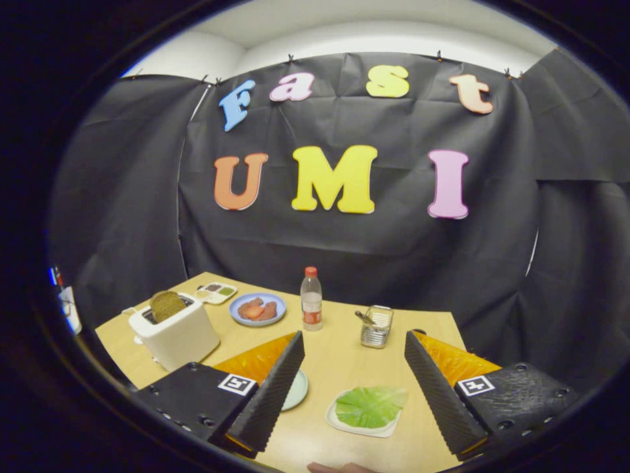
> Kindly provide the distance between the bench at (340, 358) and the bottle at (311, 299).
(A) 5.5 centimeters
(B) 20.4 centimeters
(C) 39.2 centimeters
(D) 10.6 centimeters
(B) 20.4 centimeters
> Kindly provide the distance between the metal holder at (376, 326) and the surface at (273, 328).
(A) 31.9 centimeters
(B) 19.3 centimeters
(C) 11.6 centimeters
(A) 31.9 centimeters
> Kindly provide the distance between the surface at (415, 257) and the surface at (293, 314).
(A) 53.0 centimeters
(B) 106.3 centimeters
(A) 53.0 centimeters
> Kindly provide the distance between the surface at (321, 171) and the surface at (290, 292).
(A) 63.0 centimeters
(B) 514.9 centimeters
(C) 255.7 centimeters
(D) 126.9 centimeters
(A) 63.0 centimeters
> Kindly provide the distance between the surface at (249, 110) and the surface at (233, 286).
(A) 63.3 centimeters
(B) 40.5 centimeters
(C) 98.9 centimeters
(C) 98.9 centimeters
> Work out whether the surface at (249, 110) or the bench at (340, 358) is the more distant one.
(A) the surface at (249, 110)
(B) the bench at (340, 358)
(A) the surface at (249, 110)
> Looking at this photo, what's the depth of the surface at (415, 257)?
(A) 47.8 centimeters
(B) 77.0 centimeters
(B) 77.0 centimeters
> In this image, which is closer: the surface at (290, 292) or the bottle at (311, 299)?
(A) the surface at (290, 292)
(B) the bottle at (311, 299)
(B) the bottle at (311, 299)
